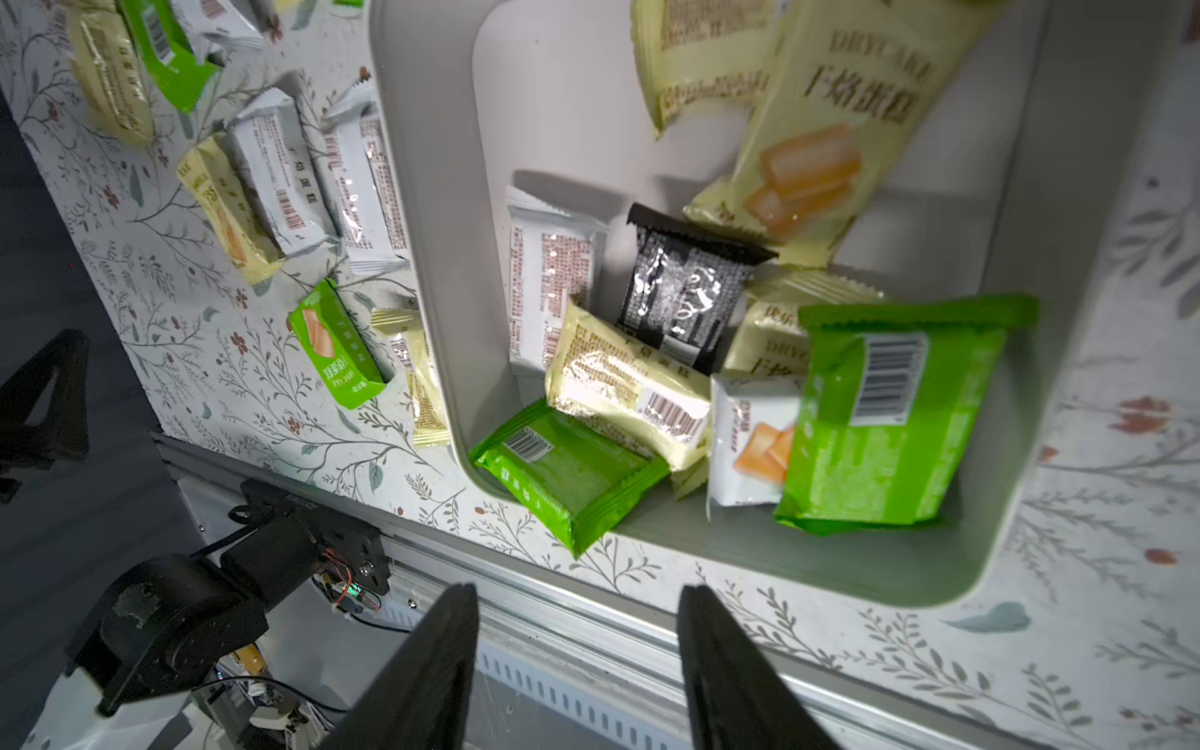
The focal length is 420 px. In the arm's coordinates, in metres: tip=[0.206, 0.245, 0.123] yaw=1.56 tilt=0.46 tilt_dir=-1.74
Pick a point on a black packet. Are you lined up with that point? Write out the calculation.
Black packet: at (694, 267)
Going straight down, the gripper lands at: (676, 429)
Offset right in the image: about -0.002 m
Offset up in the image: about 0.057 m
Image right, in the arm's axes = (cos(yaw), sin(yaw)) = (cos(1.56), sin(1.56)) = (0.011, 1.000)
Image up, in the arm's axes = (-sin(yaw), cos(yaw)) = (-1.000, 0.011)
Move = offset right * image right + offset up * image up = -0.002 * (0.011, 1.000) + 0.057 * (-1.000, 0.011) = (-0.057, -0.001) m
New position = tip + move = (0.206, 0.245) + (-0.057, -0.001) = (0.149, 0.244) m
Length of the move = sqrt((-0.057)^2 + (-0.001)^2) = 0.057 m
Lined up (within 0.02 m)? 0.057 >= 0.02, so no
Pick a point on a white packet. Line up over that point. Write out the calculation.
White packet: at (556, 240)
Going straight down, the gripper lands at: (676, 429)
Offset right in the image: about -0.060 m
Offset up in the image: about 0.061 m
Image right, in the arm's axes = (cos(yaw), sin(yaw)) = (cos(1.56), sin(1.56)) = (0.011, 1.000)
Image up, in the arm's axes = (-sin(yaw), cos(yaw)) = (-1.000, 0.011)
Move = offset right * image right + offset up * image up = -0.060 * (0.011, 1.000) + 0.061 * (-1.000, 0.011) = (-0.062, -0.059) m
New position = tip + move = (0.206, 0.245) + (-0.062, -0.059) = (0.144, 0.186) m
Length of the move = sqrt((-0.062)^2 + (-0.059)^2) = 0.086 m
Lined up to begin with (within 0.02 m)? 0.086 >= 0.02, so no
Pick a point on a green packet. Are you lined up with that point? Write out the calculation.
Green packet: at (564, 470)
Going straight down, the gripper lands at: (676, 429)
Offset right in the image: about -0.040 m
Offset up in the image: about -0.018 m
Image right, in the arm's axes = (cos(yaw), sin(yaw)) = (cos(1.56), sin(1.56)) = (0.011, 1.000)
Image up, in the arm's axes = (-sin(yaw), cos(yaw)) = (-1.000, 0.011)
Move = offset right * image right + offset up * image up = -0.040 * (0.011, 1.000) + (-0.018) * (-1.000, 0.011) = (0.018, -0.040) m
New position = tip + move = (0.206, 0.245) + (0.018, -0.040) = (0.224, 0.205) m
Length of the move = sqrt(0.018^2 + (-0.040)^2) = 0.044 m
Lined up (within 0.02 m)? 0.044 >= 0.02, so no
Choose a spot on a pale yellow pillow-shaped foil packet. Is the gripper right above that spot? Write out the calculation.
Pale yellow pillow-shaped foil packet: at (869, 58)
Going straight down, the gripper lands at: (676, 429)
Offset right in the image: about 0.039 m
Offset up in the image: about 0.109 m
Image right, in the arm's axes = (cos(yaw), sin(yaw)) = (cos(1.56), sin(1.56)) = (0.011, 1.000)
Image up, in the arm's axes = (-sin(yaw), cos(yaw)) = (-1.000, 0.011)
Move = offset right * image right + offset up * image up = 0.039 * (0.011, 1.000) + 0.109 * (-1.000, 0.011) = (-0.109, 0.040) m
New position = tip + move = (0.206, 0.245) + (-0.109, 0.040) = (0.097, 0.285) m
Length of the move = sqrt((-0.109)^2 + 0.040^2) = 0.116 m
Lined up (within 0.02 m)? 0.116 >= 0.02, so no
